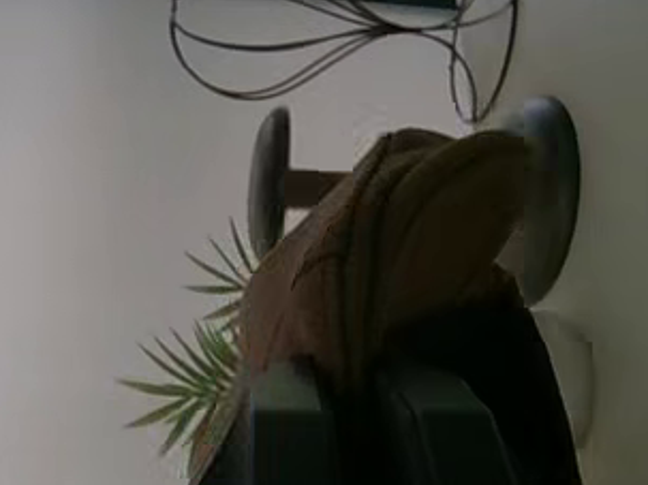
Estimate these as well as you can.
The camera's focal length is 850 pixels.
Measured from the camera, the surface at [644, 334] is 48 centimetres away.
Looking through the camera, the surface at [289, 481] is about 6 centimetres away.
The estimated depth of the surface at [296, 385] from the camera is 8 centimetres.
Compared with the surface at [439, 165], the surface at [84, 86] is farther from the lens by 78 centimetres.
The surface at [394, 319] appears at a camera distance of 10 centimetres.
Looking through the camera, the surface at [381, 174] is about 11 centimetres away.
